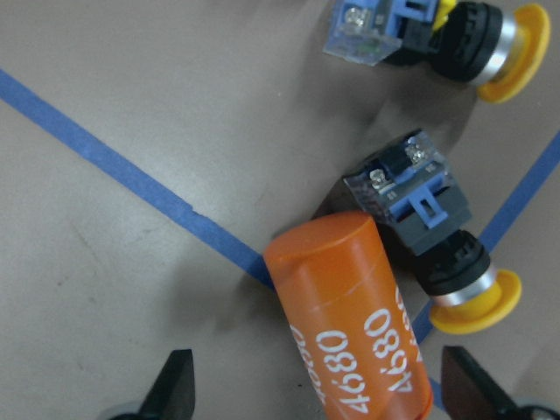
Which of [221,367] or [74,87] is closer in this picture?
[74,87]

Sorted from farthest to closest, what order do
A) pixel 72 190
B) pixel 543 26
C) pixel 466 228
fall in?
1. pixel 466 228
2. pixel 72 190
3. pixel 543 26

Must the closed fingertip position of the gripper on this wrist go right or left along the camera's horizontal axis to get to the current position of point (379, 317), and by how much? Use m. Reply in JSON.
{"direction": "right", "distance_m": 0.022}

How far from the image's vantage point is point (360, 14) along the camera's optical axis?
0.144 meters

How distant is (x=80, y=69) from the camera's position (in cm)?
16.4

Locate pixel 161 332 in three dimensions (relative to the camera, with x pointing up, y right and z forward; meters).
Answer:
(-0.055, -0.054, 0.183)

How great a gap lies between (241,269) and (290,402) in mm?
70

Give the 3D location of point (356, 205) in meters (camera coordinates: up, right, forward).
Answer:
(0.003, 0.034, 0.185)

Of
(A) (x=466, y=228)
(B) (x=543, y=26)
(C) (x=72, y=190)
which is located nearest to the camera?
(B) (x=543, y=26)

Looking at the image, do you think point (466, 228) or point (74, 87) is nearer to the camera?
point (74, 87)

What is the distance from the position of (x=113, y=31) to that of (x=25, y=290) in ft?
0.378

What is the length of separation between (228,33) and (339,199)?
0.085 meters

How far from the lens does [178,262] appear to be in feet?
0.588

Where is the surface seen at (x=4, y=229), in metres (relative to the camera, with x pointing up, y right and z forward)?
(-0.008, -0.117, 0.170)

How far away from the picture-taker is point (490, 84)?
165 mm

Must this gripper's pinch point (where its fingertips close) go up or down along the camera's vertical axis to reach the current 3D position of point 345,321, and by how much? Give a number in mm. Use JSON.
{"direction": "up", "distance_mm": 18}

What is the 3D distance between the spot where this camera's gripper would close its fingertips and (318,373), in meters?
0.007

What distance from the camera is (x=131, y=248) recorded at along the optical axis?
17.6 cm

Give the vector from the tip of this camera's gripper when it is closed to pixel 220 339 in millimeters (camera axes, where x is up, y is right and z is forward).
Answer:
(-1, -41, 26)

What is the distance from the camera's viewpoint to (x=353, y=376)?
14.7 centimetres

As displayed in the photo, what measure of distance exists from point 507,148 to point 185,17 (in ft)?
0.506

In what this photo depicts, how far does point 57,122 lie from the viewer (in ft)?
0.545

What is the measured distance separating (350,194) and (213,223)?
63 mm

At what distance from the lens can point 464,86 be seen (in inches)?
7.18

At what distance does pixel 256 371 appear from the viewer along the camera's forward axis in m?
0.190

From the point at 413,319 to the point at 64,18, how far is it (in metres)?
0.201
